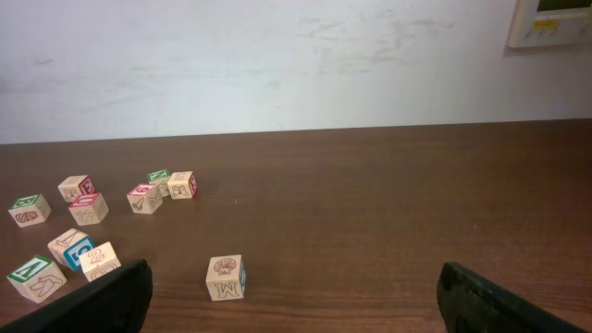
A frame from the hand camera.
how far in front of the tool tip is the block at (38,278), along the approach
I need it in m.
0.148
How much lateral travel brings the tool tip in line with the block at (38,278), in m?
0.254 to the left
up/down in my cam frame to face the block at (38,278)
down
